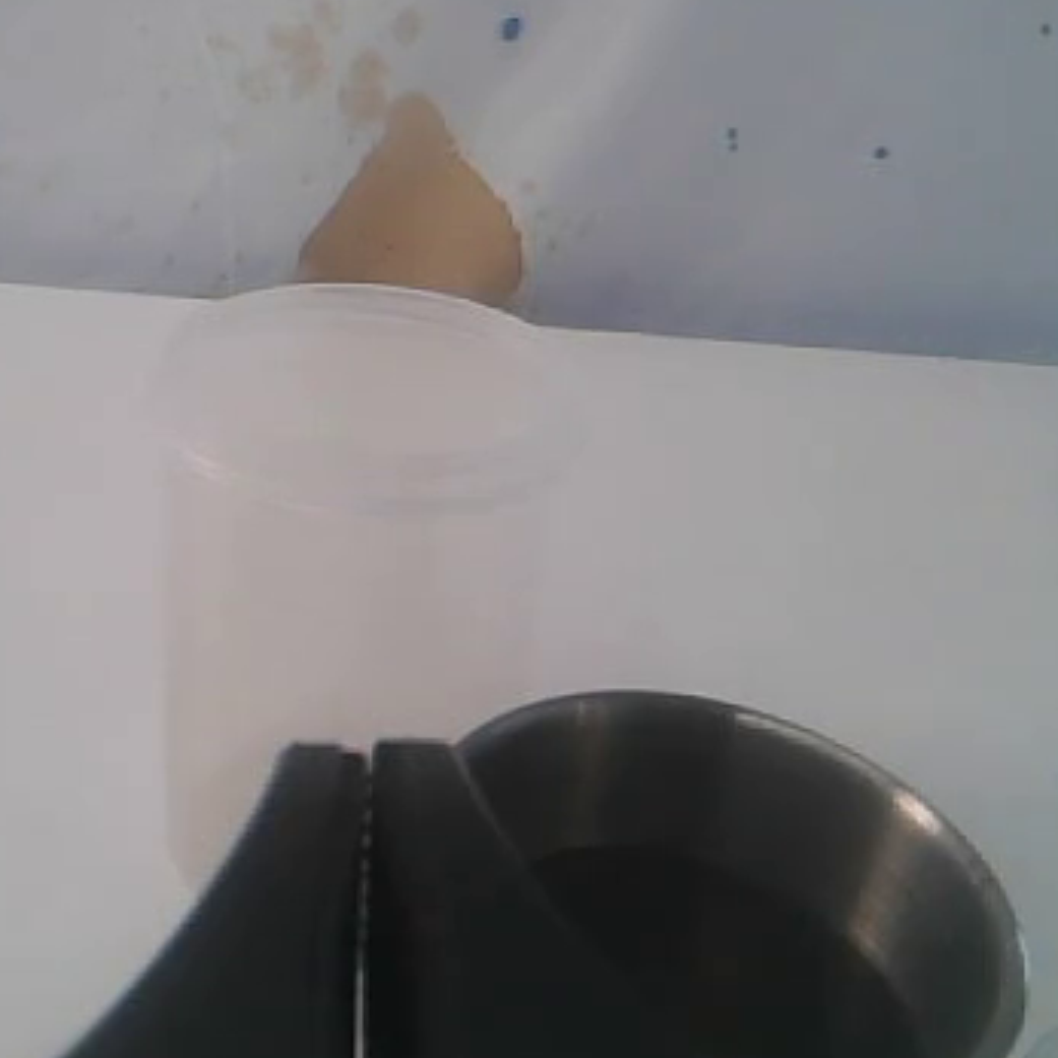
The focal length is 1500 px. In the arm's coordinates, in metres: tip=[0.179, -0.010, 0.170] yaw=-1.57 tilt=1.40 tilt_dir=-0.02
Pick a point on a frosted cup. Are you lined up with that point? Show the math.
Frosted cup: pixel (349, 544)
Where the gripper would land if it went straight down: below the picture
Gap right in the picture ≈ 0.006 m
Gap up in the picture ≈ 0.158 m
Picture right, in the arm's axes = (cos(yaw), sin(yaw)) = (cos(-1.57), sin(-1.57)) = (0.001, -1.000)
Picture up, in the arm's axes = (-sin(yaw), cos(yaw)) = (1.000, 0.001)
Move = gap right × picture right + gap up × picture up = 0.006 × (0.001, -1.000) + 0.158 × (1.000, 0.001) = (0.158, -0.006) m
Target = tip + move = (0.179, -0.010) + (0.158, -0.006) = (0.337, -0.016) m
Length of the move = √(0.158² + (-0.006)²) = 0.158 m
Lined up (within 0.02 m)? 0.158 ≥ 0.02, so no
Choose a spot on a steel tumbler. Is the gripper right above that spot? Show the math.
Steel tumbler: pixel (745, 894)
Where the gripper would land if it went straight down: below the picture
Gap right in the picture ≈ 0.075 m
Gap up in the picture ≈ 0.091 m
Picture right, in the arm's axes = (cos(yaw), sin(yaw)) = (cos(-1.57), sin(-1.57)) = (0.001, -1.000)
Picture up, in the arm's axes = (-sin(yaw), cos(yaw)) = (1.000, 0.001)
Move = gap right × picture right + gap up × picture up = 0.075 × (0.001, -1.000) + 0.091 × (1.000, 0.001) = (0.091, -0.075) m
Target = tip + move = (0.179, -0.010) + (0.091, -0.075) = (0.270, -0.085) m
Length of the move = √(0.091² + (-0.075)²) = 0.118 m
Lined up (within 0.02 m)? 0.118 ≥ 0.02, so no
